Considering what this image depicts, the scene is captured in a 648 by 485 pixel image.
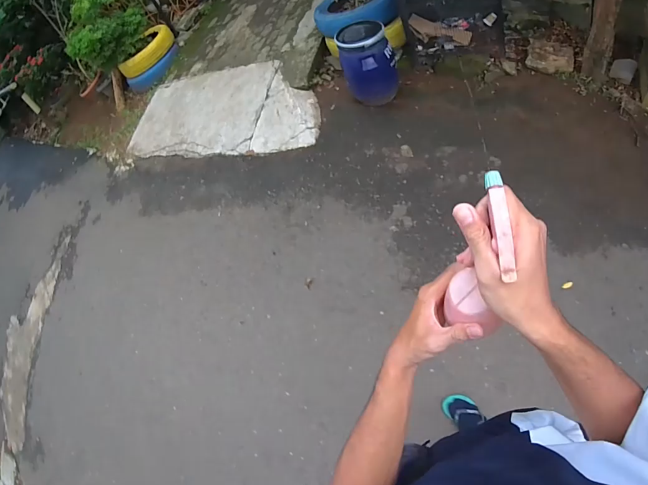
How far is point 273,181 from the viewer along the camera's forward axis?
91.94 inches

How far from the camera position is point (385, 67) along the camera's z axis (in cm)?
208.6

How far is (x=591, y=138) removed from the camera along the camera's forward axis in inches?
69.64

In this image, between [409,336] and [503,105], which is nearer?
[409,336]

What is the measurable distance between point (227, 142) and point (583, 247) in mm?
2414

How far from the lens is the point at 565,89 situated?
193.8cm

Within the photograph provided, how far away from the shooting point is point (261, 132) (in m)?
2.617

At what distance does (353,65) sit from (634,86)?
1909 mm

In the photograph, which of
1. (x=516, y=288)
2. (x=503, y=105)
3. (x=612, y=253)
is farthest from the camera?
(x=503, y=105)

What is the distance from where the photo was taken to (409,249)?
1.871 meters

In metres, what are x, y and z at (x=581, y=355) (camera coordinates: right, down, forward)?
(0.247, 0.110, 0.299)

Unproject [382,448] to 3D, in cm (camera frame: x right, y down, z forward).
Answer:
(6.7, 26.3, 43.6)

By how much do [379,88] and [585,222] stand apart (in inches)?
55.82

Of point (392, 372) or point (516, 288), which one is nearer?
point (516, 288)

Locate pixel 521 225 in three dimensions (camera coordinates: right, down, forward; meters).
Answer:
(0.169, -0.016, 0.300)

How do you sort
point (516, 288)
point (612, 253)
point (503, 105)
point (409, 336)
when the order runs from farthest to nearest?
point (503, 105)
point (612, 253)
point (409, 336)
point (516, 288)

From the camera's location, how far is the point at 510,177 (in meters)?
1.858

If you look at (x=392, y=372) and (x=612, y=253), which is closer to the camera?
(x=392, y=372)

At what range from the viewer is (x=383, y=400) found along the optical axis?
17.84 inches

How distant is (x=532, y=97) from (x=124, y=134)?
143.20 inches

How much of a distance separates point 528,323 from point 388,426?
0.795 ft

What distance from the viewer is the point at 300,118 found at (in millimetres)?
2476

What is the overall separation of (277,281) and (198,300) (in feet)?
1.737
